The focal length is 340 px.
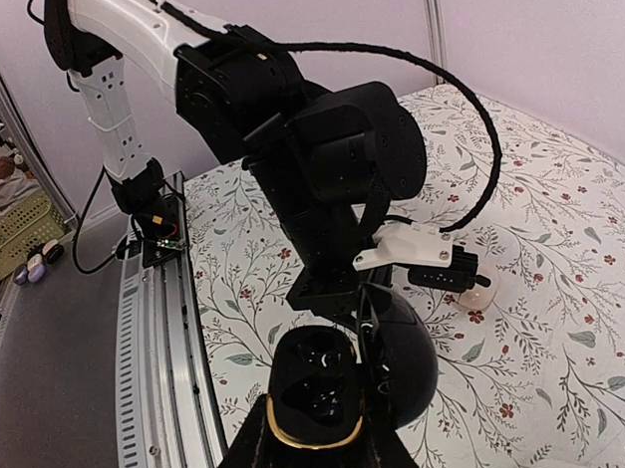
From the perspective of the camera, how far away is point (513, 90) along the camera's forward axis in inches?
24.20

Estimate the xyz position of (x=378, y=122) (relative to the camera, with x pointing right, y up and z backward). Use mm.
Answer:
(35, 59, -171)

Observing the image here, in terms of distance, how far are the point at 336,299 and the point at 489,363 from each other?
0.167 m

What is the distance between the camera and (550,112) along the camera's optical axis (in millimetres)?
544

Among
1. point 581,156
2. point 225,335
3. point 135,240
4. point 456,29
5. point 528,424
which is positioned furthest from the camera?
point 456,29

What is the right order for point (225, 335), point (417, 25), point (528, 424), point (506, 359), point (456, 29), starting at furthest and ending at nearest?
point (417, 25)
point (456, 29)
point (225, 335)
point (506, 359)
point (528, 424)

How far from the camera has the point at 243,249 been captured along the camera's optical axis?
48.2 cm

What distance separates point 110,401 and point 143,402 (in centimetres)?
5.5

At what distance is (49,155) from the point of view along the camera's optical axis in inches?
23.23

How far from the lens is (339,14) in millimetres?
663

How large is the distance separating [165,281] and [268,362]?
23.1 centimetres

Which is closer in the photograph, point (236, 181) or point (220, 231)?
point (220, 231)

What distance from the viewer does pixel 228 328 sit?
0.380 metres

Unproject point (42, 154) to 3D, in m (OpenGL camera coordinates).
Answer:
(-0.606, 0.177, -0.581)

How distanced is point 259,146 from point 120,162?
331mm

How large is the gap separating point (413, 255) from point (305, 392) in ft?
0.593

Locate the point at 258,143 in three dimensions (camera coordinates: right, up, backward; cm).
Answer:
(-3.3, 5.6, -20.4)

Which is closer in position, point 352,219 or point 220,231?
point 352,219

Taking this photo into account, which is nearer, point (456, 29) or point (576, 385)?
point (576, 385)

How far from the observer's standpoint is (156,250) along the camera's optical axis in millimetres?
514

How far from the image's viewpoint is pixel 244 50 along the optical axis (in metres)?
0.203

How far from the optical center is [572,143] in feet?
1.570

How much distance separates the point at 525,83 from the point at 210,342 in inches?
29.55
